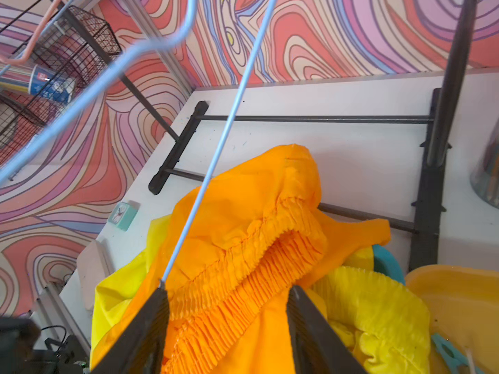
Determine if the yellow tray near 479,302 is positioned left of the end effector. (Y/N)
N

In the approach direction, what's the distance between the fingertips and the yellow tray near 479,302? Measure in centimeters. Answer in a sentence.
Moving straight along its axis, the tool tip reaches the level of the yellow tray near 479,302 after 10.9 cm.

